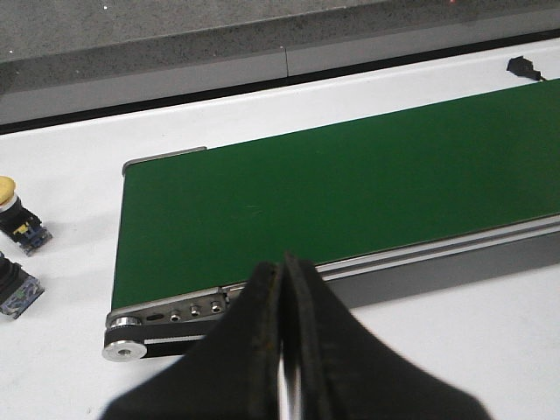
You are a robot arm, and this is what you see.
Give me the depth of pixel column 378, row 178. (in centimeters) 35.4
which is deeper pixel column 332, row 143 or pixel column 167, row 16 pixel column 167, row 16
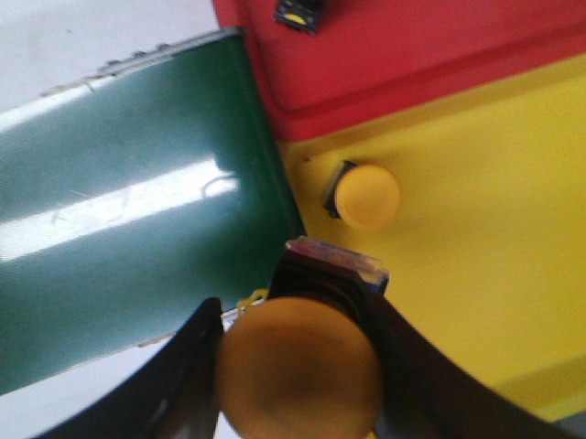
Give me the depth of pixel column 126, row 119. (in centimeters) 24.6
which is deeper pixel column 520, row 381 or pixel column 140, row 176 pixel column 520, row 381
